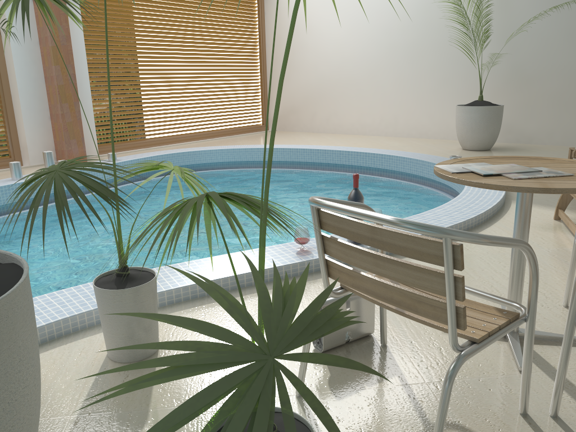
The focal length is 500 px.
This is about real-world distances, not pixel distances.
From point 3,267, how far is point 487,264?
2.52 metres

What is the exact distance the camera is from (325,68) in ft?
32.2

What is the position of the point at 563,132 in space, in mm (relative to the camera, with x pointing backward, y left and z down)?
(-7501, -4149, -1256)

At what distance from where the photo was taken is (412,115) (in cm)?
892

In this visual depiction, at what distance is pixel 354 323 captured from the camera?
33.1 inches

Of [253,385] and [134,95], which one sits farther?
[134,95]

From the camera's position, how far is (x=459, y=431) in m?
1.57

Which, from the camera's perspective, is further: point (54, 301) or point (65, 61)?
point (65, 61)

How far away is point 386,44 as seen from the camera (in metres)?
8.93

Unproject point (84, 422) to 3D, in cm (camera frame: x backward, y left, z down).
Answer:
(-166, 68, 69)

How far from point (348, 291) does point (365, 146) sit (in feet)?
21.4

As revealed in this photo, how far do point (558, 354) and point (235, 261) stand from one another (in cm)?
165

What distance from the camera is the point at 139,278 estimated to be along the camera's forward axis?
2.01 metres

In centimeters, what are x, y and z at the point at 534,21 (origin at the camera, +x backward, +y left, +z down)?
(-742, -366, -290)

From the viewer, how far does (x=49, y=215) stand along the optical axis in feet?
17.5

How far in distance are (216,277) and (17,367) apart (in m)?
1.53

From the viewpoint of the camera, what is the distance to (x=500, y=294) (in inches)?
99.7

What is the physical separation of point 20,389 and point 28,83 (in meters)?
6.65

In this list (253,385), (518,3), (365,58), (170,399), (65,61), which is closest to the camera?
(253,385)

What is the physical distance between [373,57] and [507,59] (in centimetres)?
234

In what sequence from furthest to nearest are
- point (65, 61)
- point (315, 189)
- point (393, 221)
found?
point (65, 61)
point (315, 189)
point (393, 221)

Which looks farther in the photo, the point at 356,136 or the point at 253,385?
the point at 356,136

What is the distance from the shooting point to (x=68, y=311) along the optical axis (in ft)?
7.52
